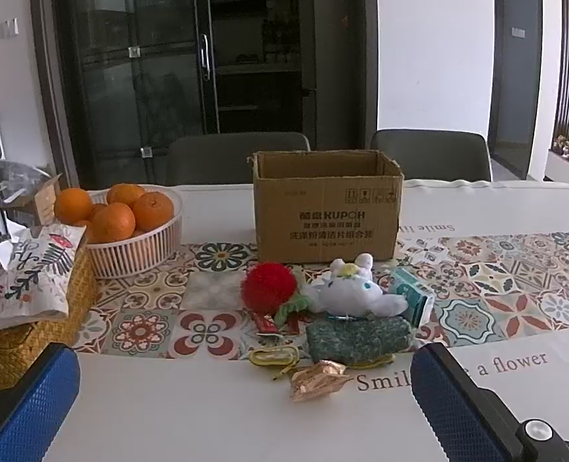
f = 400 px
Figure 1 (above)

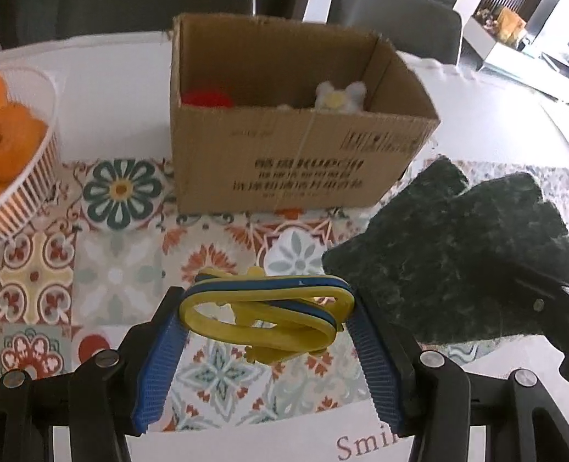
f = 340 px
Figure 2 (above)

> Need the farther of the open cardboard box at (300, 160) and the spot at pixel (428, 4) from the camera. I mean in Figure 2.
the spot at pixel (428, 4)
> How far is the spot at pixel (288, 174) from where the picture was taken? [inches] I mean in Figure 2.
12.1 inches
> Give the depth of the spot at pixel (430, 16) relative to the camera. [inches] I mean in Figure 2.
24.6 inches
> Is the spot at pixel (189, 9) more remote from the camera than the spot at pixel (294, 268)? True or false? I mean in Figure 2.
true
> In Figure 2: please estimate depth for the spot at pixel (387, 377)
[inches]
3.2 inches
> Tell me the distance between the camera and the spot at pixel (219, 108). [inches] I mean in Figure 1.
79.7 inches
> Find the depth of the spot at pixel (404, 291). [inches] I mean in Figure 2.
6.0 inches
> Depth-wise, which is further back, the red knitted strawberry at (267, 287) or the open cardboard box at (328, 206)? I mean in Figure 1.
the open cardboard box
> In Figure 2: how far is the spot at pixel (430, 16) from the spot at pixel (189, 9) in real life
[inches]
21.6 inches
